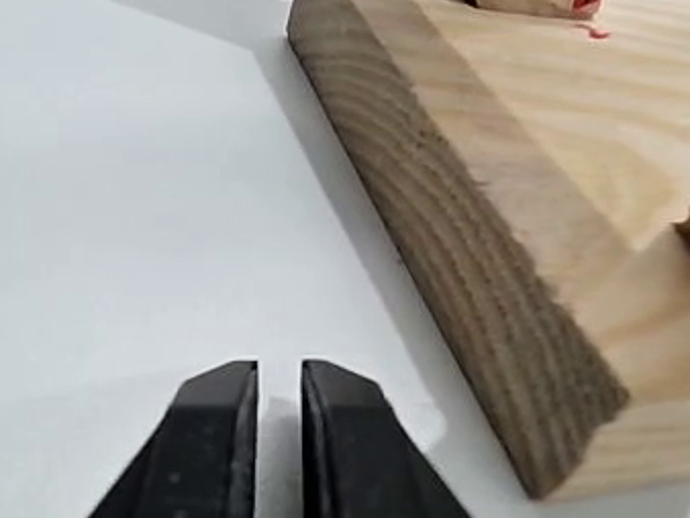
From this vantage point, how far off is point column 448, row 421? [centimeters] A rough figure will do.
About 10 centimeters from the camera.

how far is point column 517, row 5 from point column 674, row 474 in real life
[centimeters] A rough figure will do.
~14 centimeters

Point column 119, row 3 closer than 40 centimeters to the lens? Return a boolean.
true

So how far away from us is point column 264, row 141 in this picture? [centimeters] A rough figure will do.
15 centimeters.

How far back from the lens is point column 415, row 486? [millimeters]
65 millimeters or so.

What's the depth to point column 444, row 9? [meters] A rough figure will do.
Around 0.18 meters.

